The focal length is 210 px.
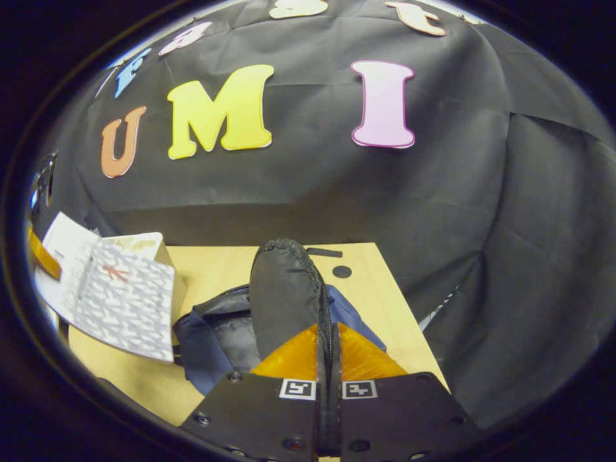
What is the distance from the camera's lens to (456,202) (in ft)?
1.832

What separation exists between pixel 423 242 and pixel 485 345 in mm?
569

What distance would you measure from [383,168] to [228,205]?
476 millimetres

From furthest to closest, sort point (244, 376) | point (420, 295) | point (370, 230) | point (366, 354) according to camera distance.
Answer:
point (420, 295) > point (370, 230) > point (366, 354) > point (244, 376)

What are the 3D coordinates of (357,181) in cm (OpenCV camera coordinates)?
(13.6, -16.0, 57.3)

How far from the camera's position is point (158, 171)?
1.900ft

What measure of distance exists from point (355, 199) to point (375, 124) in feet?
0.840

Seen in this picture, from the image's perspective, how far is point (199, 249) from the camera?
73.0cm

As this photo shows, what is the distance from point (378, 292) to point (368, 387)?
502mm

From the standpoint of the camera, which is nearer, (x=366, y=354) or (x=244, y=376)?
(x=244, y=376)

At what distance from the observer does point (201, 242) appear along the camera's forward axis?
0.731 meters

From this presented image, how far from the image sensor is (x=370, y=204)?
2.007ft

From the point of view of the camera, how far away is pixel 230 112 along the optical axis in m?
0.486

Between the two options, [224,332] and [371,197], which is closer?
[224,332]

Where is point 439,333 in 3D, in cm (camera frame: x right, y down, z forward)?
(65.1, 56.4, 78.1)

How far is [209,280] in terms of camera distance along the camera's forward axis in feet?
1.907

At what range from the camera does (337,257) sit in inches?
26.31

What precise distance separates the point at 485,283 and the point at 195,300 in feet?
3.277

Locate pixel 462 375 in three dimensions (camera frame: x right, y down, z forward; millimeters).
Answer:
(691, 730, 532)

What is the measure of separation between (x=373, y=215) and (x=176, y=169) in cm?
67.0

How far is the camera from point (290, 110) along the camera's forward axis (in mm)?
479

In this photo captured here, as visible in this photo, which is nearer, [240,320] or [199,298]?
[240,320]

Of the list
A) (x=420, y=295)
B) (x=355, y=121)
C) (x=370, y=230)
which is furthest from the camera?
(x=420, y=295)
